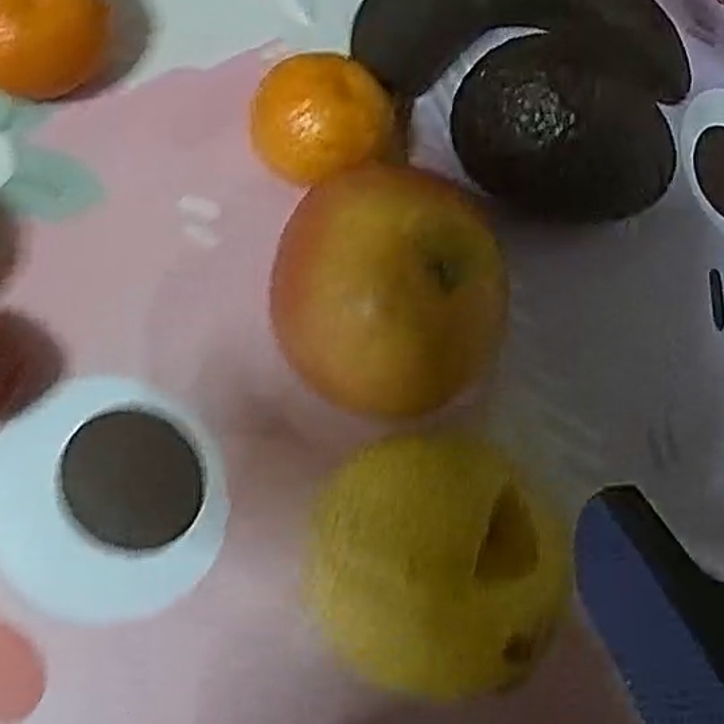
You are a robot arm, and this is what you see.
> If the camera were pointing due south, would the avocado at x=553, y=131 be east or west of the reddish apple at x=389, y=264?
West
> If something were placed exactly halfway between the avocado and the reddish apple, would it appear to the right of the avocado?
No
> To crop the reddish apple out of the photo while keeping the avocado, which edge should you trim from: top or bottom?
Bottom
